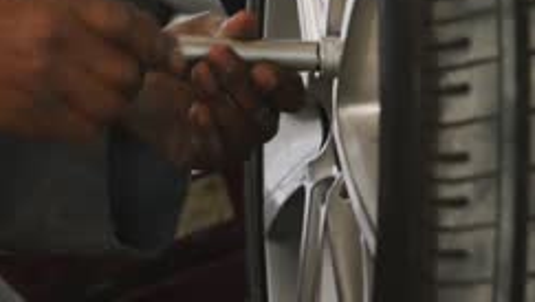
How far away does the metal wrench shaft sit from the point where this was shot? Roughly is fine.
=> 5 ft
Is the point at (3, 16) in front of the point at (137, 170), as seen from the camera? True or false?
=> true
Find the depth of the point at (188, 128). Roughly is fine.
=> 5 ft
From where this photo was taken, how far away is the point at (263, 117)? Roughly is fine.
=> 5 ft
